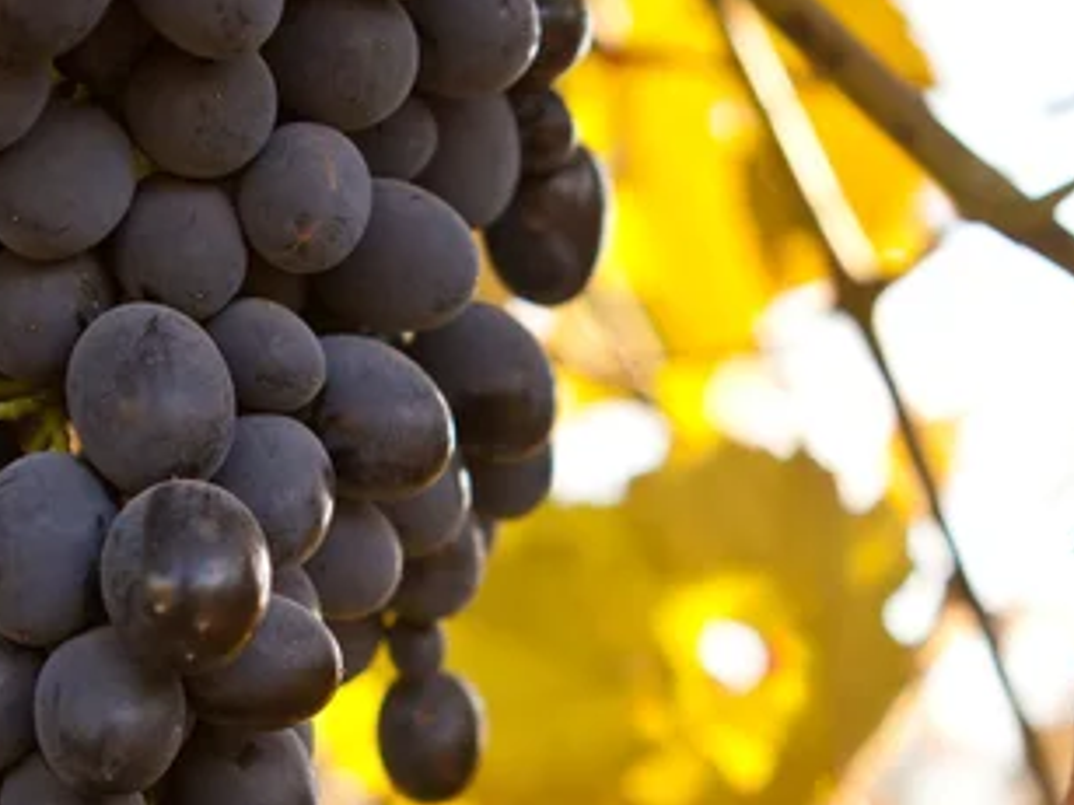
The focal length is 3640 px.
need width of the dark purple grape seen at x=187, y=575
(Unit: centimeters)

2

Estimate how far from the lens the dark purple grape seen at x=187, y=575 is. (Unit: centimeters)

36

